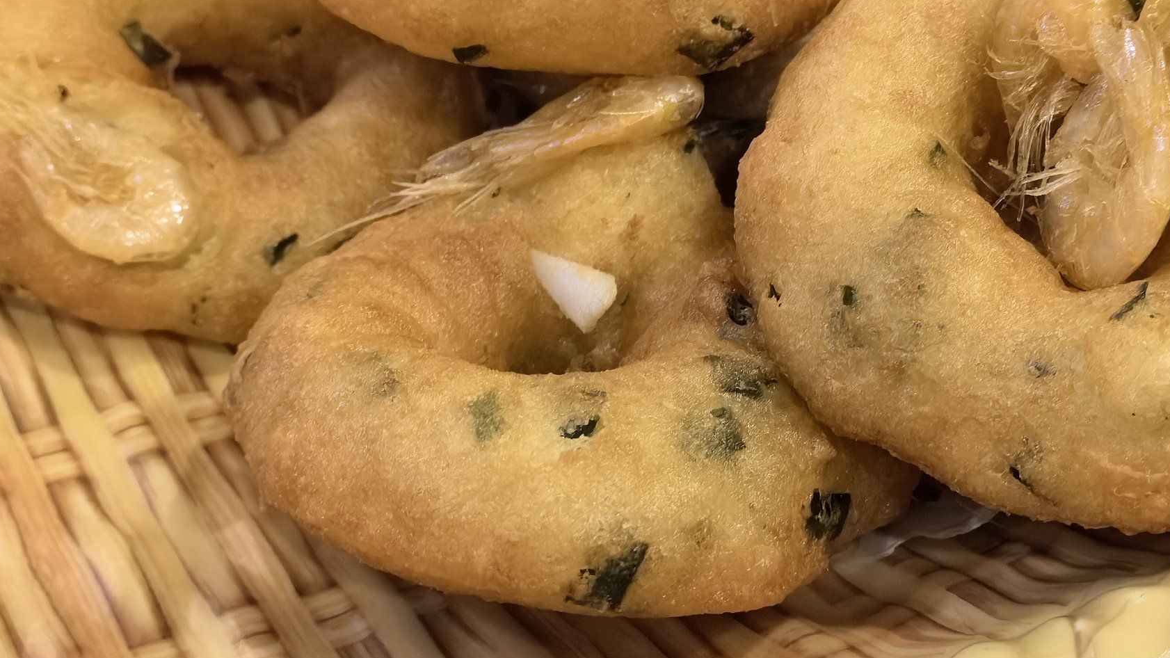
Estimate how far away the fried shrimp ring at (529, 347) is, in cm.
20.2
